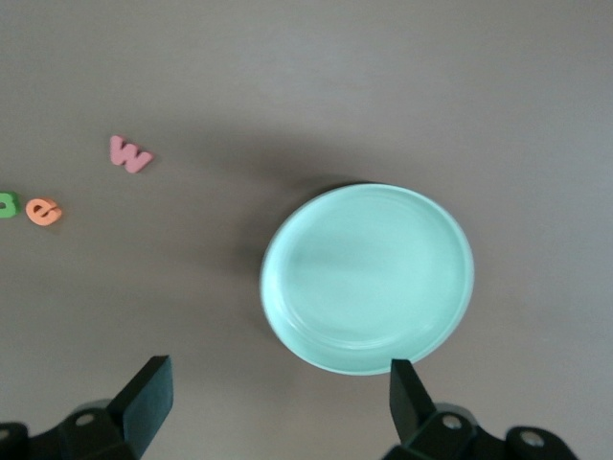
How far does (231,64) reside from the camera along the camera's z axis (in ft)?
1.016

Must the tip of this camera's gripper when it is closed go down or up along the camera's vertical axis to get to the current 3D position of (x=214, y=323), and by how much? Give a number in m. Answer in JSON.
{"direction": "down", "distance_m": 0.036}

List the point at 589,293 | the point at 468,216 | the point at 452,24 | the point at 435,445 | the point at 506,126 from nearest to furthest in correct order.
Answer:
1. the point at 435,445
2. the point at 452,24
3. the point at 506,126
4. the point at 468,216
5. the point at 589,293

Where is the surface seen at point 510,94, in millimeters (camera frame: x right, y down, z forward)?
(175, -120, 321)

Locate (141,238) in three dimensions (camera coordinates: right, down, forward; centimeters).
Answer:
(-16.2, 0.6, 35.6)

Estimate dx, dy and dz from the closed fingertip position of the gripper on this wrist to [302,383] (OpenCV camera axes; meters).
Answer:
(0.003, 0.110, 0.248)

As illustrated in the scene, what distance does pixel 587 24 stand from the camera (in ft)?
0.999

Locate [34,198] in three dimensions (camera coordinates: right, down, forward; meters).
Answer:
(-0.256, -0.030, 0.342)

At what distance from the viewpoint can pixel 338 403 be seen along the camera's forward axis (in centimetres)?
42.2

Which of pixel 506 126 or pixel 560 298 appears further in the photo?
pixel 560 298

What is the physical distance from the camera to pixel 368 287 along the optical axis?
1.219ft

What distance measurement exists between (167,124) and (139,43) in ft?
0.217

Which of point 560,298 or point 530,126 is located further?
point 560,298

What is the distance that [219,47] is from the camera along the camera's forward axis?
305mm

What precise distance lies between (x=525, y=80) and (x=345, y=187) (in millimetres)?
182

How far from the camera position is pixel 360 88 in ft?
1.042

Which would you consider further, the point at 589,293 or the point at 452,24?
the point at 589,293

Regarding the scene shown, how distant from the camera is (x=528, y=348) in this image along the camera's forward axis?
40.3cm

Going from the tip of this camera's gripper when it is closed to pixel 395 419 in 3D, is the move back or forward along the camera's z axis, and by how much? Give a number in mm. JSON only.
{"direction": "back", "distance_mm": 24}

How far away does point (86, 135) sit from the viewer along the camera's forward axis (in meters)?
0.325

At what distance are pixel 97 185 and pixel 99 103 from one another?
0.073 meters

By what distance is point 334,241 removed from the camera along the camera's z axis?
35.5 cm

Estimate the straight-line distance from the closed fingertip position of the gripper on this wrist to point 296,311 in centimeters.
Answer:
21.0

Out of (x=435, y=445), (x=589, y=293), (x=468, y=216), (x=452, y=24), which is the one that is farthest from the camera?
(x=589, y=293)

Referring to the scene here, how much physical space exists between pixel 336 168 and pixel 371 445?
0.334m

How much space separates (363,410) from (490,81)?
365 mm

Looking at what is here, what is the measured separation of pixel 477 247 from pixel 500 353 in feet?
0.431
